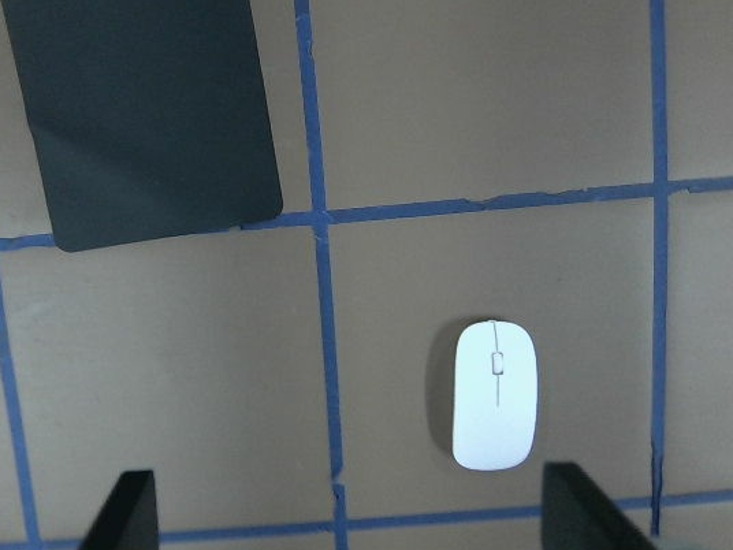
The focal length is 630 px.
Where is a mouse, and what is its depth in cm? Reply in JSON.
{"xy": [494, 367], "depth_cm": 45.0}
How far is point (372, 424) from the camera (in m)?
0.475
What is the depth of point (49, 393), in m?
0.472
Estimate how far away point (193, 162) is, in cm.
44.1
